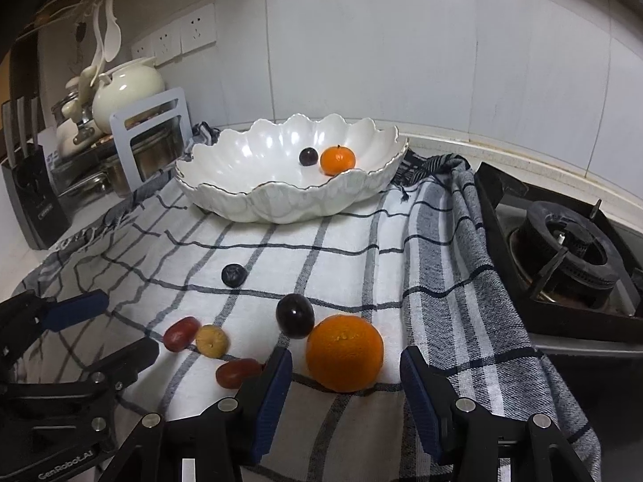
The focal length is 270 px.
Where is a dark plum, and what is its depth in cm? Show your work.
Pixel: (295, 315)
Edge pixels: (288, 294), (302, 338)
Size in the image = √((302 - 288)² + (338 - 294)²) = 46 px
Real size ≈ 3.0 cm
Distance = focal length · real size / size in the image = 270 · 3.0 / 46 = 17.6 cm
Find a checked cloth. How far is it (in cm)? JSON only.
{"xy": [342, 438], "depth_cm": 13.2}
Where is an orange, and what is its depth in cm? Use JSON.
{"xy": [344, 353], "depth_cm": 13.8}
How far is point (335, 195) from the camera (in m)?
0.23
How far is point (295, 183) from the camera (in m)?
0.34
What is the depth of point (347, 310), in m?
0.20
